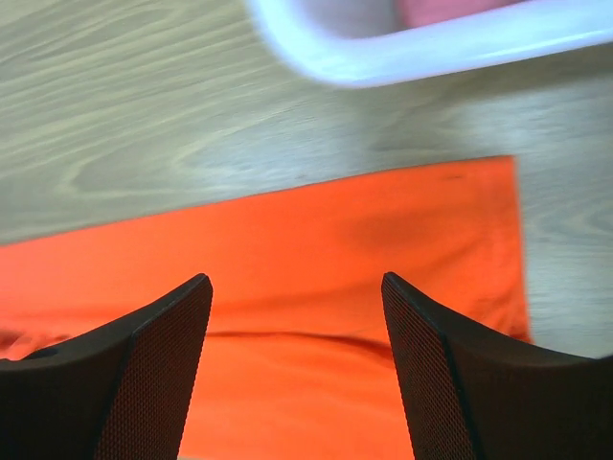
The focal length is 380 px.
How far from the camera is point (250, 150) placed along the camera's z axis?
0.245m

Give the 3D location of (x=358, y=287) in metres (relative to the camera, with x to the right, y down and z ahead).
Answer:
(0.032, 0.035, 0.241)

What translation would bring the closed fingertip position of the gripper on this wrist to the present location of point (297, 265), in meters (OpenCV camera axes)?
(-0.002, 0.002, 0.100)

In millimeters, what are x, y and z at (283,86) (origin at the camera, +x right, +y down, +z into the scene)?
(-15, -89, 229)

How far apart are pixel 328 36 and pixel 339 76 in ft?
0.041

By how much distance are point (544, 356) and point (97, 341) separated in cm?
9.2

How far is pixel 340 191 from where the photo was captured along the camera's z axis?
0.232 m

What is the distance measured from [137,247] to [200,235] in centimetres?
6.0

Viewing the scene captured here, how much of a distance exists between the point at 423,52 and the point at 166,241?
0.231 meters

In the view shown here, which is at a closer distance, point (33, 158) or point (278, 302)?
point (278, 302)

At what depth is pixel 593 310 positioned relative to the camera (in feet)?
0.663

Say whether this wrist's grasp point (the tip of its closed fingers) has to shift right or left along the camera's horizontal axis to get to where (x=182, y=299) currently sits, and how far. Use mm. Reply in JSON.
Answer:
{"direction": "left", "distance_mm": 35}

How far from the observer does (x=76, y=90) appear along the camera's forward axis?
0.916ft

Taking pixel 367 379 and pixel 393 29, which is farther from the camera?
pixel 367 379

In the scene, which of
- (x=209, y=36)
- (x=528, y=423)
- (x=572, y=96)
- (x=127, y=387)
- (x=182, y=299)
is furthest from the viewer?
(x=209, y=36)

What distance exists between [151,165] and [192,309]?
0.177 metres

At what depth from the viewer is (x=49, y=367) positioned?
0.061 metres

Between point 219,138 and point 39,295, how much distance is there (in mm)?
237

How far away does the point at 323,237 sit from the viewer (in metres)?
0.241

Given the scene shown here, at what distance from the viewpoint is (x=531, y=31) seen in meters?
0.098

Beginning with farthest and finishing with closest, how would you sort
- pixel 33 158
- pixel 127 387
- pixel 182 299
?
pixel 33 158 → pixel 182 299 → pixel 127 387

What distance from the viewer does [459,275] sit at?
219 millimetres

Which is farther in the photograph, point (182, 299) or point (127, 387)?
point (182, 299)

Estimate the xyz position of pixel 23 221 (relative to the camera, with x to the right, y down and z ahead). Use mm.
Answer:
(-250, -10, 328)

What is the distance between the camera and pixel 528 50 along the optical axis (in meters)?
0.100

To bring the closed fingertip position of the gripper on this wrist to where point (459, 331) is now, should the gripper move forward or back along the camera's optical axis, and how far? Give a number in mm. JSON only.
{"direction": "back", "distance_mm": 61}

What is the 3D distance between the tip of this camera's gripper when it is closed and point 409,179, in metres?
0.105
